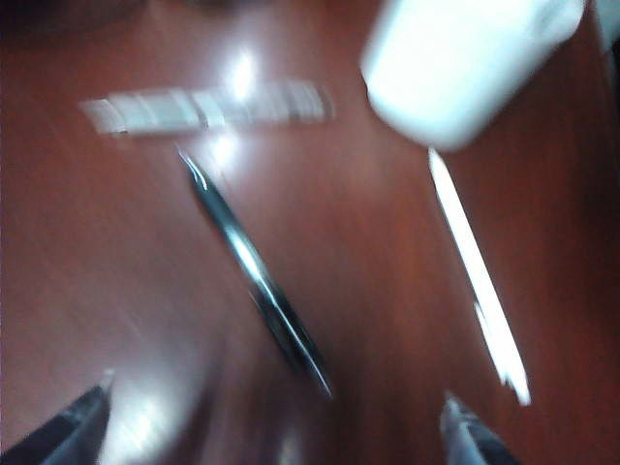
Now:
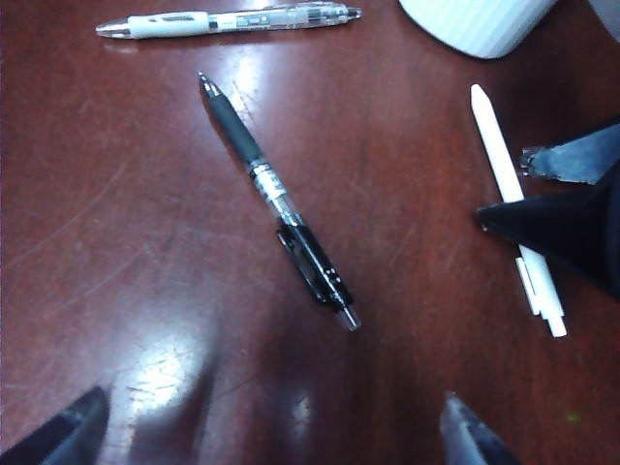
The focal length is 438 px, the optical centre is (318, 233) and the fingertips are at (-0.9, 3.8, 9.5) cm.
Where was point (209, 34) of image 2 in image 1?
[200, 131]
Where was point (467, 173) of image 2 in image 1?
[429, 234]
